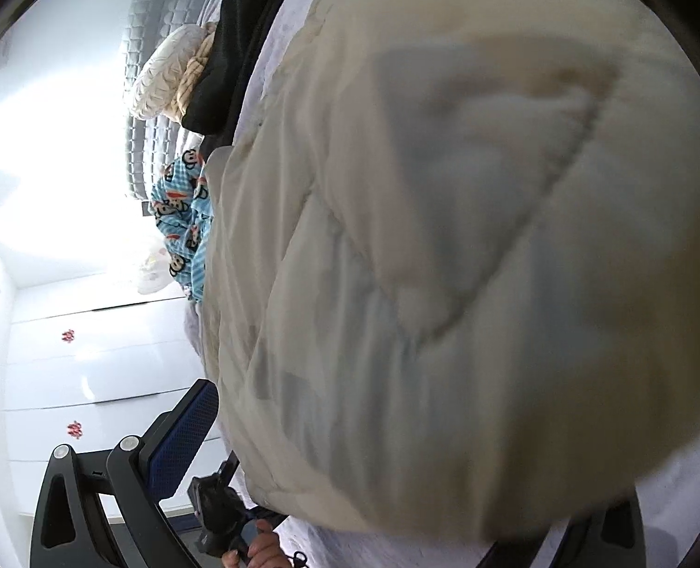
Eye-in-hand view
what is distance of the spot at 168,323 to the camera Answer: 1.82 m
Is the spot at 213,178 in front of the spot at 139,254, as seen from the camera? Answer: Yes
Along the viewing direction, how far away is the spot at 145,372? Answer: 1.51 m
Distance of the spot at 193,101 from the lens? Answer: 0.38 m
